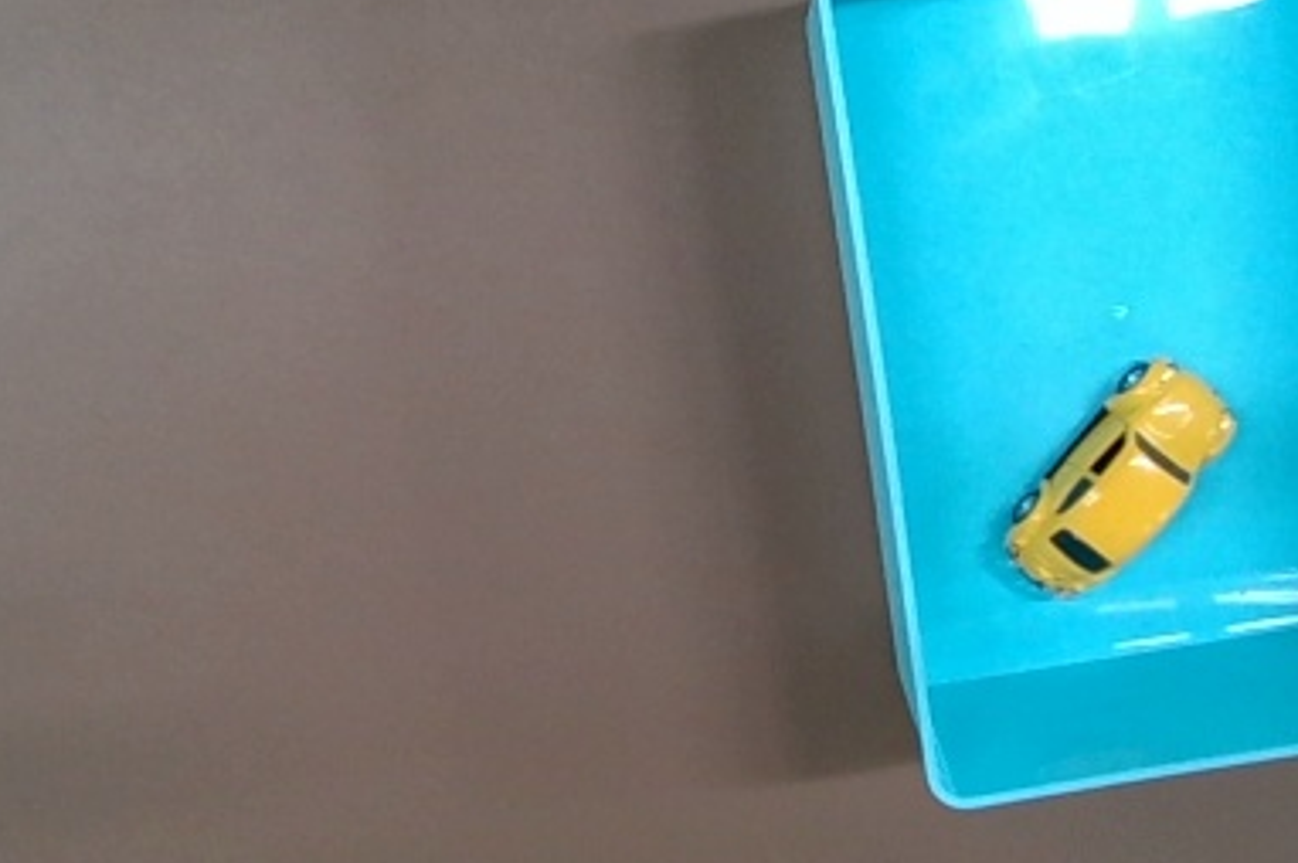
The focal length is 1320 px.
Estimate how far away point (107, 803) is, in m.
0.61
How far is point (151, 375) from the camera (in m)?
0.58
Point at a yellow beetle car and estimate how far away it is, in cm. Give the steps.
Pixel: (1116, 487)
Edges: (1037, 580), (1203, 382)
Size in the image = sqrt((1203 - 1037)^2 + (580 - 382)^2) = 258 px
Physical size: about 10.7 cm
Distance = focal length * physical size / size in the image = 1320 * 10.7 / 258 = 54.7 cm
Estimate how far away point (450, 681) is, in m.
0.60
